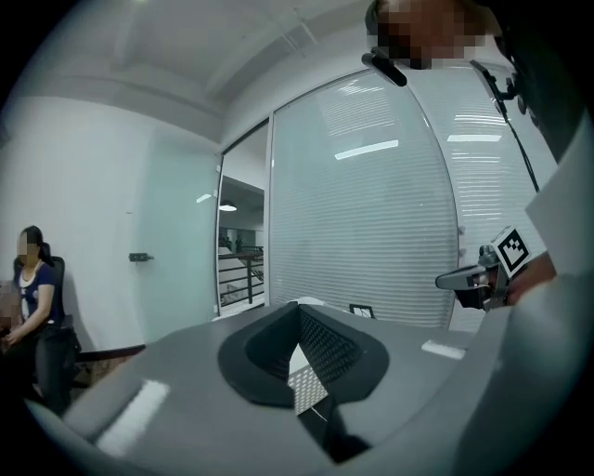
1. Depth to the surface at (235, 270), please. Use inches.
83.5 inches
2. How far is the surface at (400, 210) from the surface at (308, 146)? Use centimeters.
72.1 centimeters
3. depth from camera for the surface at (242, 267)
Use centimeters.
224.5 centimeters
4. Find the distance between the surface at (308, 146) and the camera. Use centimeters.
88.3 centimeters
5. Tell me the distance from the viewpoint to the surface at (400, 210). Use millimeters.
589 millimeters
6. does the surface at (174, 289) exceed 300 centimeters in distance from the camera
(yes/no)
no
